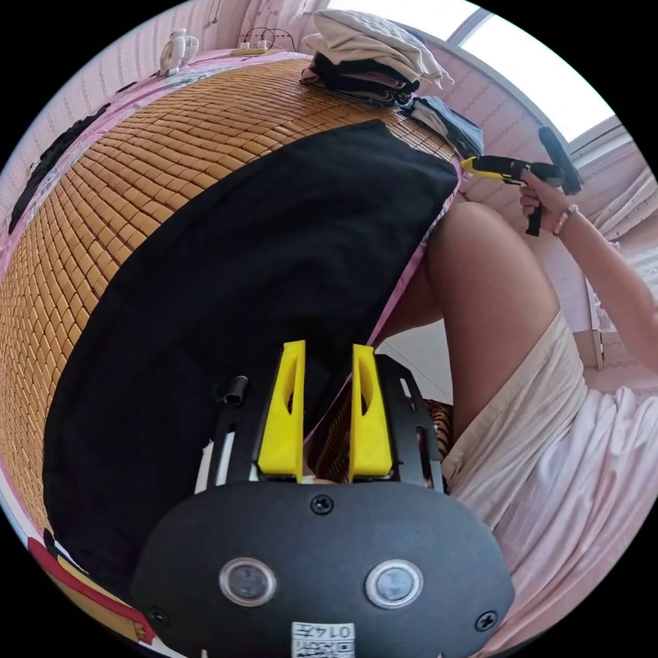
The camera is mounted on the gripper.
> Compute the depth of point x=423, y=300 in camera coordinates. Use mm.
Approximately 465 mm
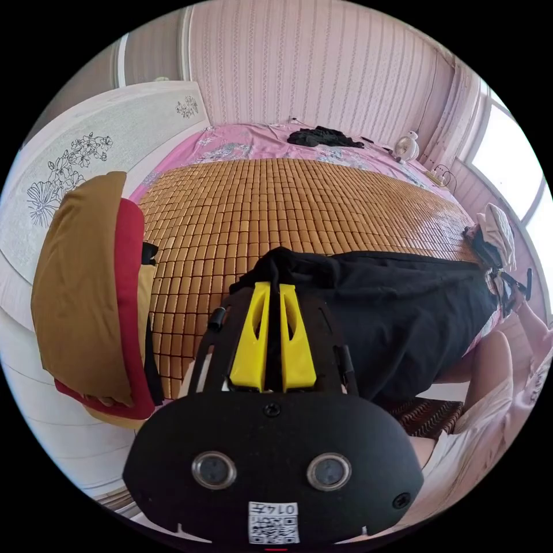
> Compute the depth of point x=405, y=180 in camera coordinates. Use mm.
Approximately 867 mm
